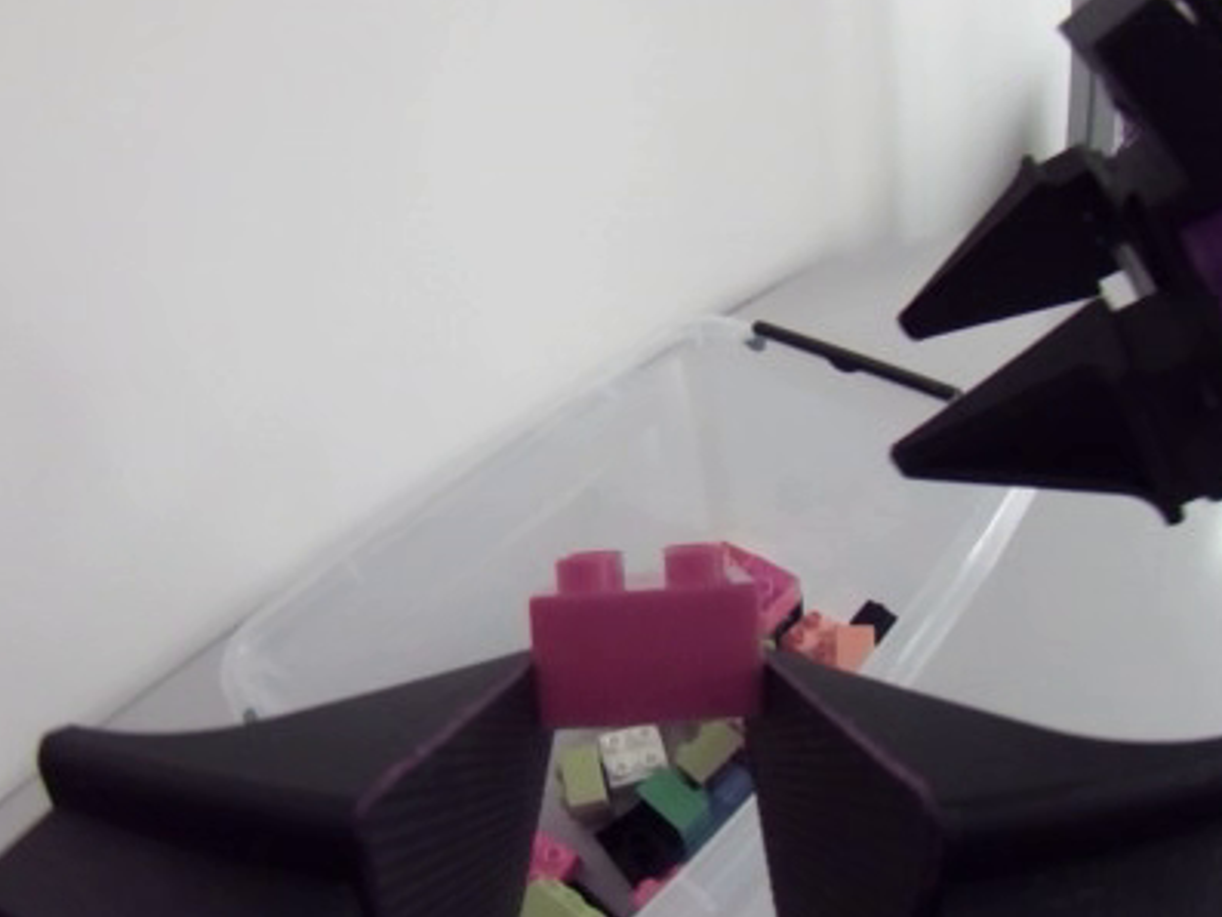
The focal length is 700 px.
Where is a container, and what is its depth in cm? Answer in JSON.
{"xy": [721, 447], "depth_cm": 37.8}
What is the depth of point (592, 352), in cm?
63.1
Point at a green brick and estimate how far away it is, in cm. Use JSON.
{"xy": [558, 915], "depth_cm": 24.6}
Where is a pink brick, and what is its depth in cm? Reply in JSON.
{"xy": [647, 653], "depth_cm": 9.8}
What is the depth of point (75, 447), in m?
0.346
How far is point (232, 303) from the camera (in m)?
0.393
